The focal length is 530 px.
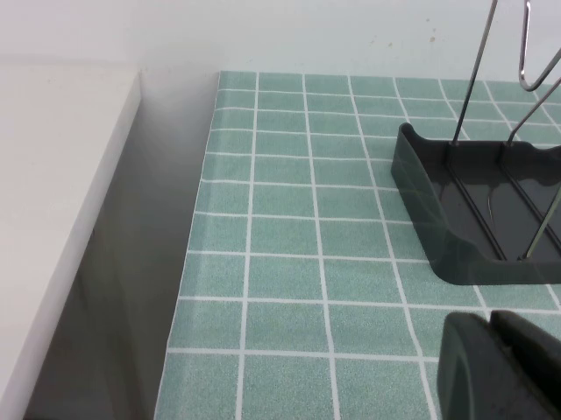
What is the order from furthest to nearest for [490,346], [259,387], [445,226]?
[445,226] > [259,387] > [490,346]

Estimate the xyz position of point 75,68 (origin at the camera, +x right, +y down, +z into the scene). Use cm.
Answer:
(-22.0, -16.3, 58.4)

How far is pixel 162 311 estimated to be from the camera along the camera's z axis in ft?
2.779

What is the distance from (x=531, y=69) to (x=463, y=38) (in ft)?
0.291

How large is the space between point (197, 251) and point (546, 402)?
30.0 centimetres

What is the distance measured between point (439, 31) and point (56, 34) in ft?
1.356

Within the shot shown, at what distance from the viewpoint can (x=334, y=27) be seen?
575 mm

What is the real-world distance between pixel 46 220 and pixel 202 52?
0.950 ft

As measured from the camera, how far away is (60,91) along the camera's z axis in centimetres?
53.9

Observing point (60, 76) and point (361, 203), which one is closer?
point (361, 203)

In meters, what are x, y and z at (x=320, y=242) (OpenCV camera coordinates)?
(0.031, 0.019, 0.380)

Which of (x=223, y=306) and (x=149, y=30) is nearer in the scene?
(x=223, y=306)

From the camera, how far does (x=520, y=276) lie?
13.96 inches

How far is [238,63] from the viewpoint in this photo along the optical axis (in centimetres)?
59.6

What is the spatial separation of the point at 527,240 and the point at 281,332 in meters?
0.212

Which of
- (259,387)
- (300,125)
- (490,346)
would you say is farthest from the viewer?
(300,125)

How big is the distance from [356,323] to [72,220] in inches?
8.36

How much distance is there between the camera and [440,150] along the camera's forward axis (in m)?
0.465

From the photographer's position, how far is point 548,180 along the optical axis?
0.473 m

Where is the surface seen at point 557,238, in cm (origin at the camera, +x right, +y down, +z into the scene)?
(21.2, 1.6, 40.3)

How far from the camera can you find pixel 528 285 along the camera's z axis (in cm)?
35.9

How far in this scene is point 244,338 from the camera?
30.8 cm
